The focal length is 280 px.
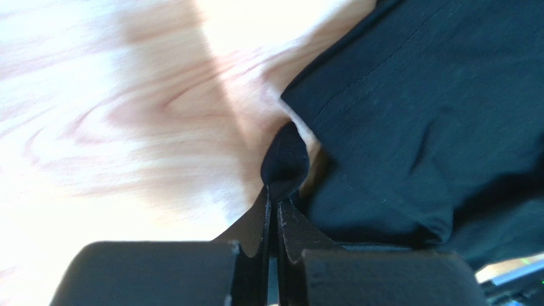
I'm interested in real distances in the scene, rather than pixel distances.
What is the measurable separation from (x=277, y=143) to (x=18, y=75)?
97 millimetres

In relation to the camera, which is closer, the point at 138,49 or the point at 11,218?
the point at 138,49

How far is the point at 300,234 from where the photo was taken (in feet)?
0.273

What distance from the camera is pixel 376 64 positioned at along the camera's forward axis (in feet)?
0.385

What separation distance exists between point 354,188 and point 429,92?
2.50 inches

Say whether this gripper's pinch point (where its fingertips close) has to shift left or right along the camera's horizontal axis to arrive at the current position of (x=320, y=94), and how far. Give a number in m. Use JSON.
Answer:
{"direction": "right", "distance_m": 0.020}

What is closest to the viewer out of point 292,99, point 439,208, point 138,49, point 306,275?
point 306,275

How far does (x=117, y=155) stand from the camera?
0.117 m

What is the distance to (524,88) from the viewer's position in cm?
14.9

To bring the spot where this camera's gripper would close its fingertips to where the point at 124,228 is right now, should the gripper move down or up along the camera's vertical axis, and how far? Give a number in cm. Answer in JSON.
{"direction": "down", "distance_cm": 1.9}

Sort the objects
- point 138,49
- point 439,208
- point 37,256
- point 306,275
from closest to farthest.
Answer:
point 306,275
point 138,49
point 37,256
point 439,208

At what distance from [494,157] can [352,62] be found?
0.136 metres

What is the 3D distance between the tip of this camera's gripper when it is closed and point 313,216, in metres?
0.032

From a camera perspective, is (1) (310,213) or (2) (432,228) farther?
(2) (432,228)

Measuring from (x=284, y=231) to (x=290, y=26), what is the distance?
0.244 ft

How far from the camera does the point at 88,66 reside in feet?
0.309

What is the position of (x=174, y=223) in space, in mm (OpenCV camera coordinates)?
(-56, 37, 151)

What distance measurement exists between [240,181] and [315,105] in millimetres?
55

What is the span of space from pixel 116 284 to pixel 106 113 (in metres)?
0.094

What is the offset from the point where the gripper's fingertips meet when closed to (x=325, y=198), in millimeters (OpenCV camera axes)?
(29, 5, 9)

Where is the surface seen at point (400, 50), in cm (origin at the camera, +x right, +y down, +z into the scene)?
(5.3, -4.5, 11.6)

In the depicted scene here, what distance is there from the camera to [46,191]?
0.119 meters

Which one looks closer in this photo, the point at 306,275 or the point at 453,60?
the point at 306,275

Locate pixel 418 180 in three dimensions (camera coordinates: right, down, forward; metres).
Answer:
(0.089, 0.015, 0.171)

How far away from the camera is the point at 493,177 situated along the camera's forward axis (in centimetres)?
19.5

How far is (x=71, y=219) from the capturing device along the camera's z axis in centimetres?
13.2

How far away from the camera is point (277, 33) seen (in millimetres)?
104
